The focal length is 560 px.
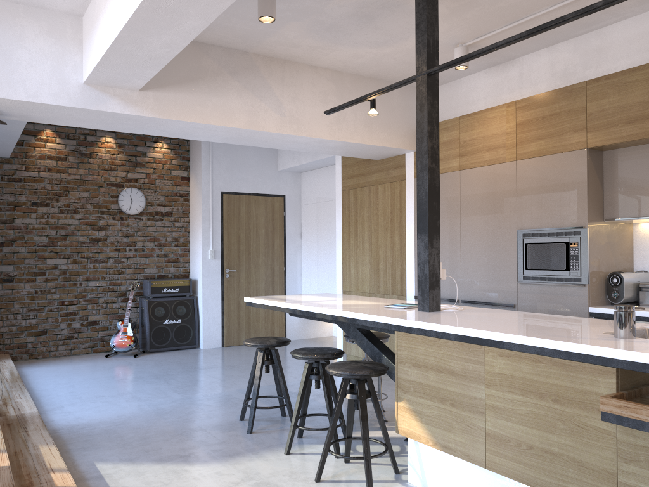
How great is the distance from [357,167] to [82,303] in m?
3.88

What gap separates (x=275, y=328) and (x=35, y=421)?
172 inches

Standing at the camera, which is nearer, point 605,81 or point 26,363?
point 605,81

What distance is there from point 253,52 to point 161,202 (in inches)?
147

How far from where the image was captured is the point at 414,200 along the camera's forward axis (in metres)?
5.48

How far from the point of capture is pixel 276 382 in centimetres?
428

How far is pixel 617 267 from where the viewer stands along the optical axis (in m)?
4.18

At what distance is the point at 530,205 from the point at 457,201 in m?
0.76

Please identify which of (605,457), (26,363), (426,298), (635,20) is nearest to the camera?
(605,457)

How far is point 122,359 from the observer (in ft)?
22.3

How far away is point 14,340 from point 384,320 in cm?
546

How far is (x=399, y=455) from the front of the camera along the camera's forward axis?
349 cm

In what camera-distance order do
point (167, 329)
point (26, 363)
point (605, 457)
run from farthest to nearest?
point (167, 329) → point (26, 363) → point (605, 457)

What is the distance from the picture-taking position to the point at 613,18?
12.7 ft

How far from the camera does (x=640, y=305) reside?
403 cm

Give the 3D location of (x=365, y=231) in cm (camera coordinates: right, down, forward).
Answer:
(45, -23, 615)

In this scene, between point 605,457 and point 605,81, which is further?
point 605,81

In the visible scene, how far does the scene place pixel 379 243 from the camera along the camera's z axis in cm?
595

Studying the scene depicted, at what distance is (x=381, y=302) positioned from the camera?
4.05 meters

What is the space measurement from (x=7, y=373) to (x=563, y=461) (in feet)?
17.3

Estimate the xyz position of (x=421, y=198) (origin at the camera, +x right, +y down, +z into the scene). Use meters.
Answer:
(0.58, -0.32, 3.37)

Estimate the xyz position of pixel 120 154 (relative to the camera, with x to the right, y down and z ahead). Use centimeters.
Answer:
(-269, -129, 740)

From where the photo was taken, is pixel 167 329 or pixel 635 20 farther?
pixel 167 329
